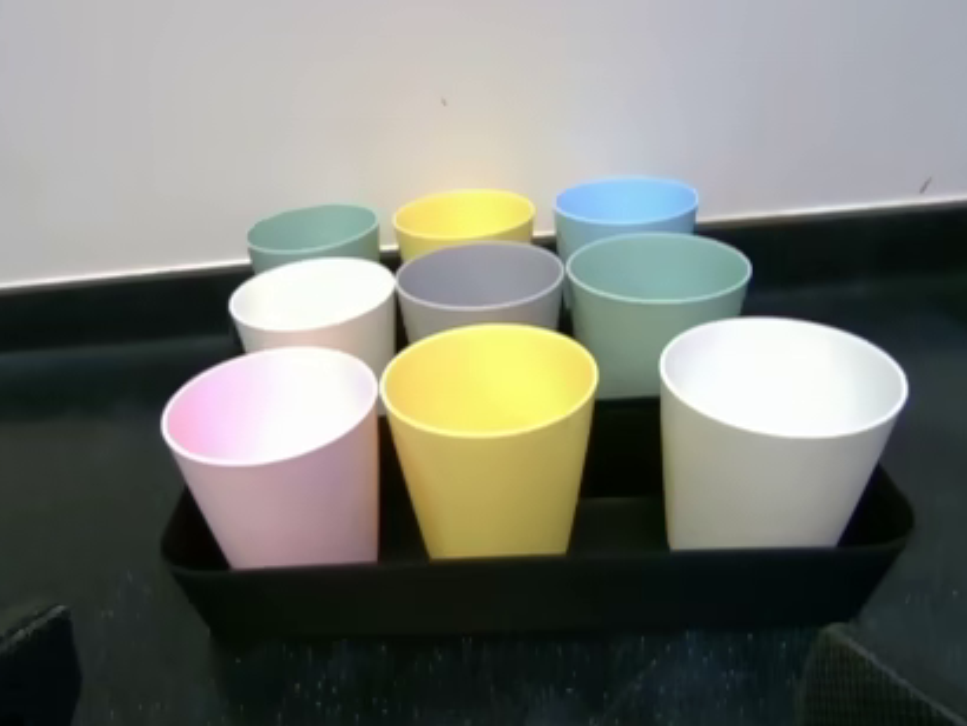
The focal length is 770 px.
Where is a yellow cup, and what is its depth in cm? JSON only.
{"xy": [491, 385], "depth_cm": 30.2}
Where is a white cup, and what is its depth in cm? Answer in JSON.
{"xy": [784, 392], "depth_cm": 27.5}
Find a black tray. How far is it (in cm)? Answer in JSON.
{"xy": [628, 585], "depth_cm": 26.5}
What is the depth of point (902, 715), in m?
0.073
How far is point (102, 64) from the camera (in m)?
0.434
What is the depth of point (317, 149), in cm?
45.3
